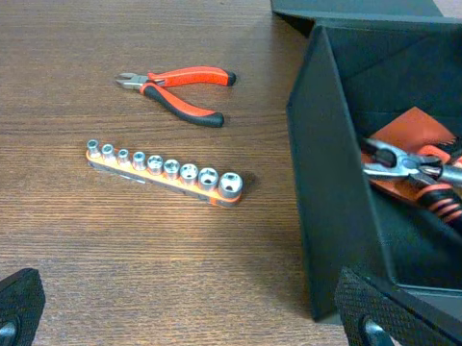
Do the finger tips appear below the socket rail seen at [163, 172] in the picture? Yes.
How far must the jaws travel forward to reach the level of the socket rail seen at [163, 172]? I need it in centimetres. 13.8 centimetres.
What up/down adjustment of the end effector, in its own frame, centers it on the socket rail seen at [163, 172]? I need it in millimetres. 29 millimetres down.
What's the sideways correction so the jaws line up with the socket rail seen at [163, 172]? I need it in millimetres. 21 millimetres to the left.
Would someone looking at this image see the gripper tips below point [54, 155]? Yes.
